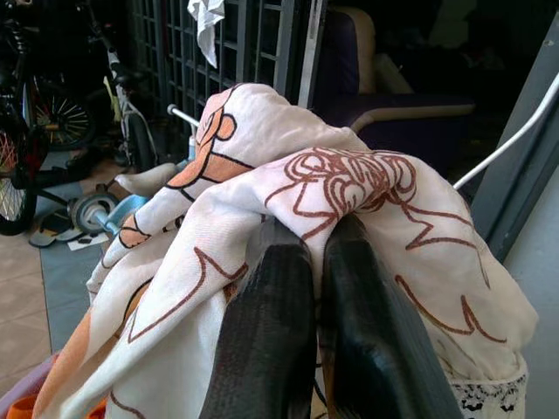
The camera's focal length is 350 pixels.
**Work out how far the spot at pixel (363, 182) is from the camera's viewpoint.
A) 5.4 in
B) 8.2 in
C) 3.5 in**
C) 3.5 in

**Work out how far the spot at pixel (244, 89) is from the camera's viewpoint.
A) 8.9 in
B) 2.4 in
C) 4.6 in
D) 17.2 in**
C) 4.6 in

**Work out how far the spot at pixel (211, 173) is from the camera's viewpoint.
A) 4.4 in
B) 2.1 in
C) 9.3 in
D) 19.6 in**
A) 4.4 in

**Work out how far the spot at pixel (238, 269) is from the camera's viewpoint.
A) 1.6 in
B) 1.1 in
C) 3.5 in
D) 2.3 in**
C) 3.5 in

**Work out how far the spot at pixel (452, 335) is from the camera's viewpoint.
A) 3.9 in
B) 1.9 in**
A) 3.9 in

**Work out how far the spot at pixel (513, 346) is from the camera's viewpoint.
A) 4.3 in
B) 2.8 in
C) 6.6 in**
A) 4.3 in

